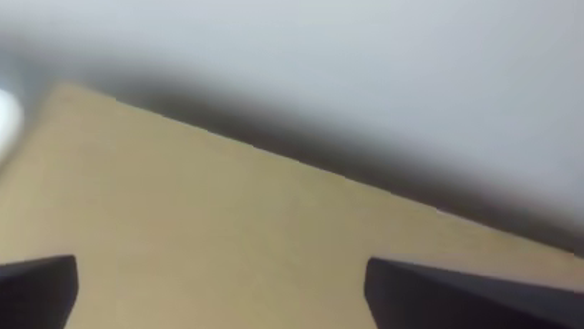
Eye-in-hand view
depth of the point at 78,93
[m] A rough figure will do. 0.54
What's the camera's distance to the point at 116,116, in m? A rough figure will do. 0.54
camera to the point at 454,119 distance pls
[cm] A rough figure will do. 76
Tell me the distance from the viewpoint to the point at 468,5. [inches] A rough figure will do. 25
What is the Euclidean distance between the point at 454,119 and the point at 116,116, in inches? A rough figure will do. 20
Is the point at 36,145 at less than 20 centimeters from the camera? No.
